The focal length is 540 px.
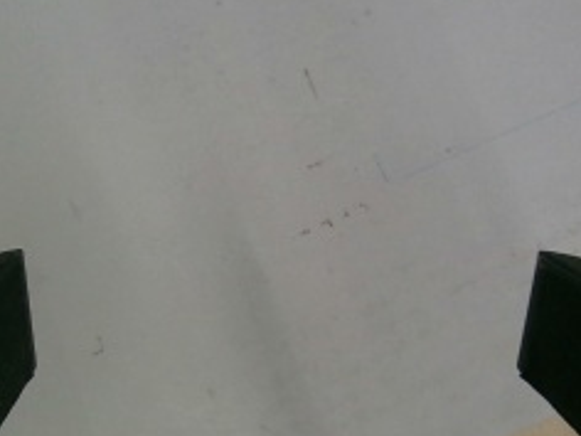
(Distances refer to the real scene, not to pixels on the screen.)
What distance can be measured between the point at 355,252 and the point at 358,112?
2.60 inches

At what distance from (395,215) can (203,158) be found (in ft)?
0.301

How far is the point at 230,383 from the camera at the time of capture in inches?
9.13

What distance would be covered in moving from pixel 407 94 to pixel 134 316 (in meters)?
0.163

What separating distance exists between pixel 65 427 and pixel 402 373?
0.151 meters

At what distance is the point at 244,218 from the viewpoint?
0.245m

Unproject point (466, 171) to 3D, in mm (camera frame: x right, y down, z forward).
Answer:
(80, -21, 259)

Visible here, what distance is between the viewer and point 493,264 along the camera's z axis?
253mm

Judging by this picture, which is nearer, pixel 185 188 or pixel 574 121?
pixel 185 188

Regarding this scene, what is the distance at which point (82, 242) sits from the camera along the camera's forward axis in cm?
23.5

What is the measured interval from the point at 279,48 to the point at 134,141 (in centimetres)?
8.2

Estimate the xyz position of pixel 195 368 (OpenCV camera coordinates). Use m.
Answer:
(-0.042, 0.067, 0.231)

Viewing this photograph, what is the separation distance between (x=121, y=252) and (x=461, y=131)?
0.167 meters

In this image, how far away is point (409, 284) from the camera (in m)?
0.247

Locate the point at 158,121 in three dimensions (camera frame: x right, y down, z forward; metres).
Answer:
(-0.062, -0.045, 0.248)

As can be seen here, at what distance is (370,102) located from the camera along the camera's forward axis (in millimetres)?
260

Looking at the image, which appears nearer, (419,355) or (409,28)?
(419,355)

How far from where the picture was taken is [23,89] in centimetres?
24.4

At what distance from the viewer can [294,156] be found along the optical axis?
0.825ft

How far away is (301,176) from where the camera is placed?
25.0 cm
